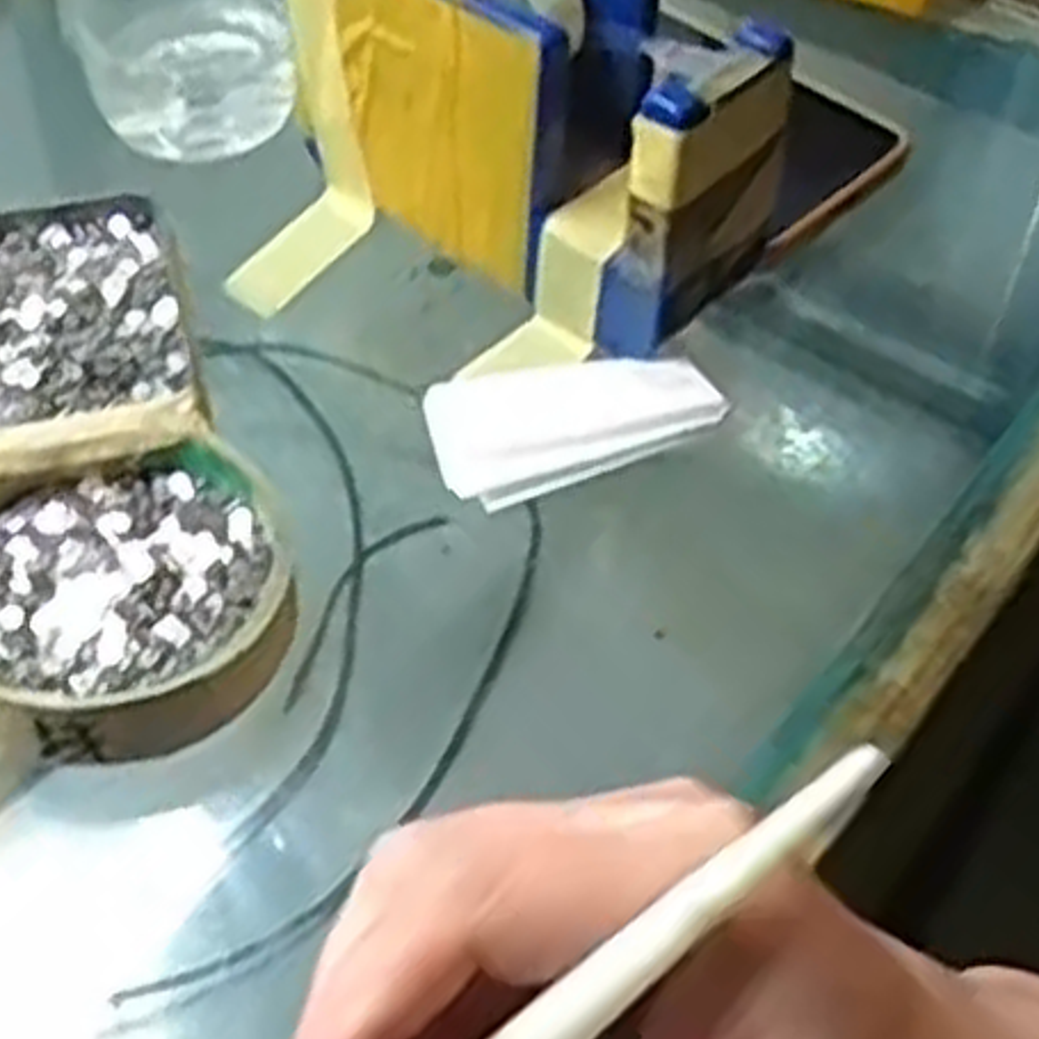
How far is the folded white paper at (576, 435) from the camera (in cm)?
38.6
